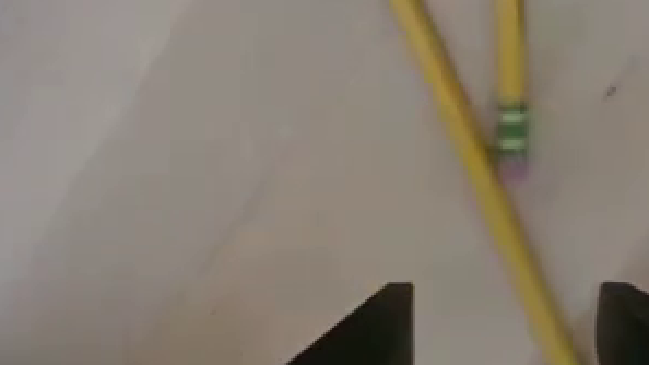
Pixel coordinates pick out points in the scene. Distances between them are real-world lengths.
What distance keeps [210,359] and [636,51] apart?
0.157 meters

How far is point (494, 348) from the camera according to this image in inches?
7.86

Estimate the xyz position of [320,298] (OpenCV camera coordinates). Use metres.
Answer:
(-0.001, 0.035, 0.214)

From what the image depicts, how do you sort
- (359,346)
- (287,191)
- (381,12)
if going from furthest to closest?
(287,191) > (381,12) > (359,346)

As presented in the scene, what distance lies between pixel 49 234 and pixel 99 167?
0.031 meters

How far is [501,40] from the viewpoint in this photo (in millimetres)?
177

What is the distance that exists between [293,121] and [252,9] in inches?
1.28

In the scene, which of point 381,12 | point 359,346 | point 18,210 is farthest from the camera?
point 18,210

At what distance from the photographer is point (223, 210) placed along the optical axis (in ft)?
0.712

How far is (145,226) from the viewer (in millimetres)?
227

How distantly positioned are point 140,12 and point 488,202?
0.113m

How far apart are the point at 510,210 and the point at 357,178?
44mm

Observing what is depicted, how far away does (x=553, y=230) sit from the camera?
186 millimetres

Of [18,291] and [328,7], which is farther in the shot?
[18,291]

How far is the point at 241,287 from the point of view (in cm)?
22.1

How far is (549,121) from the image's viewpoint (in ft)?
0.592

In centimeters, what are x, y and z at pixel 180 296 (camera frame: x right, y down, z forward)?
(-4.4, 3.6, 22.9)

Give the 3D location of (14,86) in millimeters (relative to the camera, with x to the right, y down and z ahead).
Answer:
(-94, -29, 230)

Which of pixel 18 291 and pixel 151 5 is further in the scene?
pixel 18 291

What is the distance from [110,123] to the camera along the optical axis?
22.3 cm

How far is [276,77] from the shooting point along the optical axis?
0.664 feet
